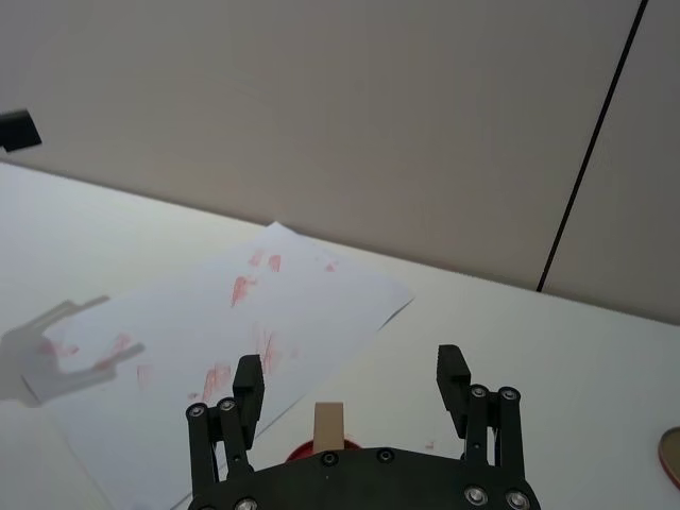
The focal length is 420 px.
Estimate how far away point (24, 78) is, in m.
0.563
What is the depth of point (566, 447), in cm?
30.4
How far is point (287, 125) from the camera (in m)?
0.473
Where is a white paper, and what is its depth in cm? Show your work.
Location: (282, 300)
Edges: (73, 448), (316, 245)
Span in pixels = sqrt((316 - 73)^2 + (448 - 245)^2) = 317 px
True span: about 30.1 cm
Distance = focal length * true span / span in pixels = 420 * 30.1 / 317 = 39.9 cm
